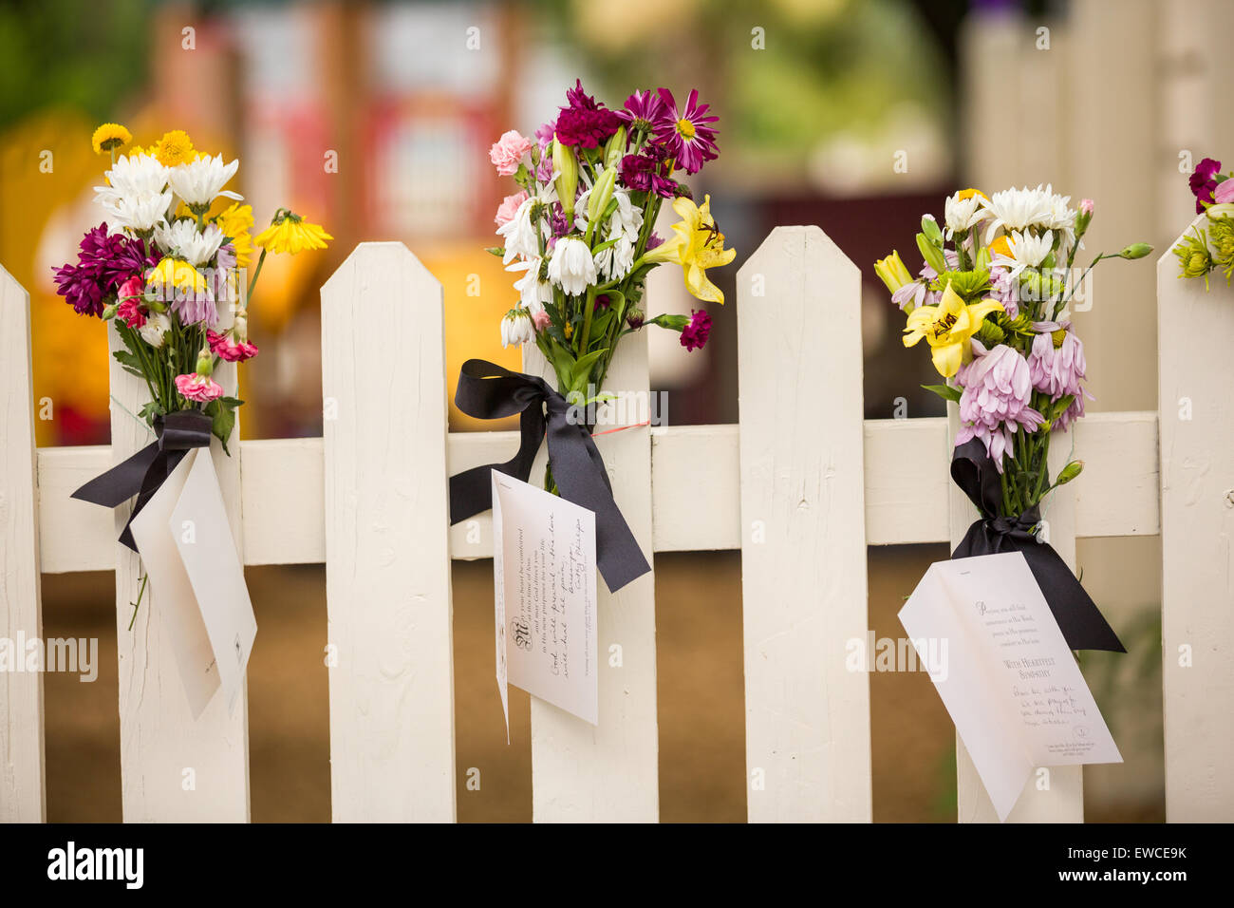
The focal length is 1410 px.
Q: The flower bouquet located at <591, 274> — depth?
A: 94.2 cm.
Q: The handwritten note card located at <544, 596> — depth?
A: 97.9 cm.
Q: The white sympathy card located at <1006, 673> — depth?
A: 99.2 cm.
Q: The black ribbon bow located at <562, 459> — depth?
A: 97.8 cm.
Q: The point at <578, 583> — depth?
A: 97.2 cm.
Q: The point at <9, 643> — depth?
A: 99.7 cm.
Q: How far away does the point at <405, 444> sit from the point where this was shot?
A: 100.0 cm.
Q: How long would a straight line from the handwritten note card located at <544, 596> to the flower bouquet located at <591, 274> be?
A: 22.5 cm.
